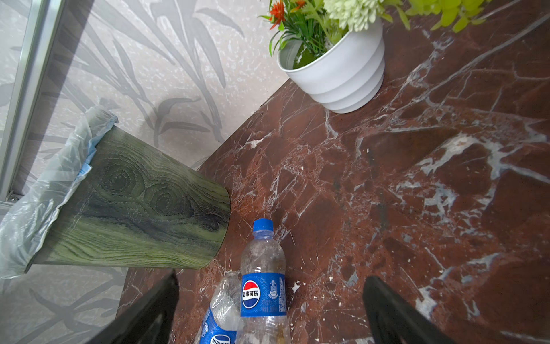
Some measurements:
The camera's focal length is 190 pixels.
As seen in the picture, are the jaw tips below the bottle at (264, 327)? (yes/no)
No.

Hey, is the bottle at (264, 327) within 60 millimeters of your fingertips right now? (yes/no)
No.

